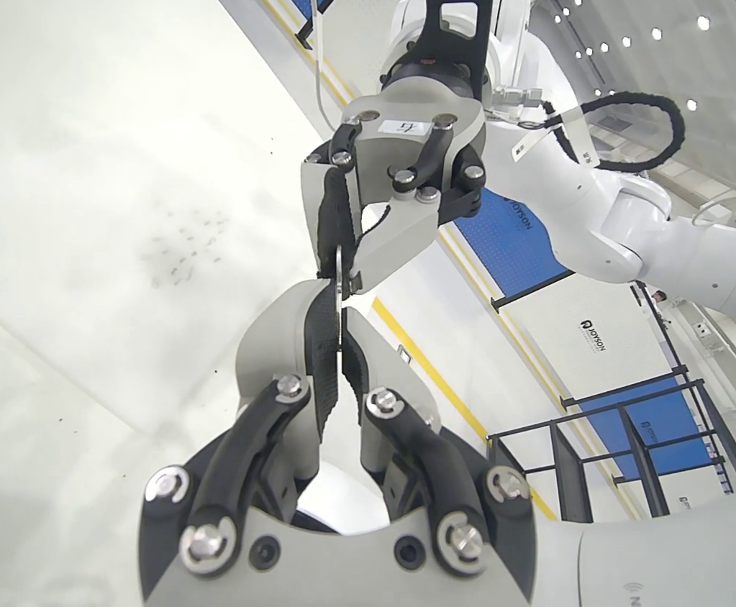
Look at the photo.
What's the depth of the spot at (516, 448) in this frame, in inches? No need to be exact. 102
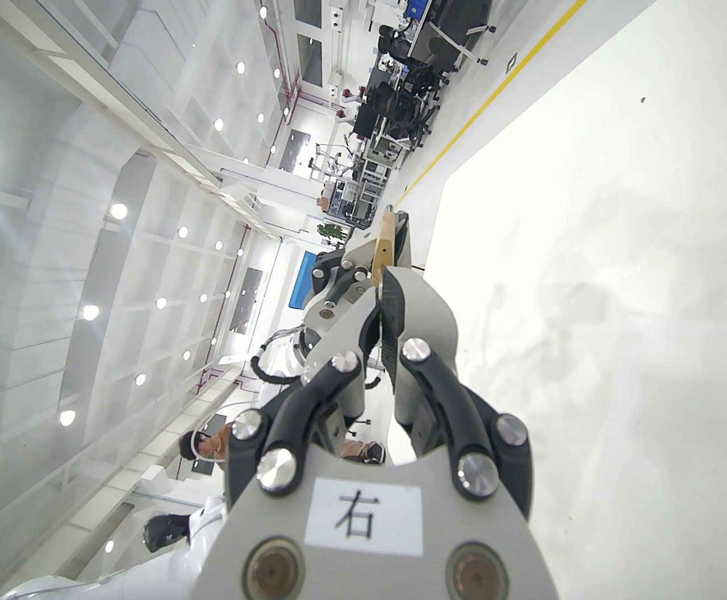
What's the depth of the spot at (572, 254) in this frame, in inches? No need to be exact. 10
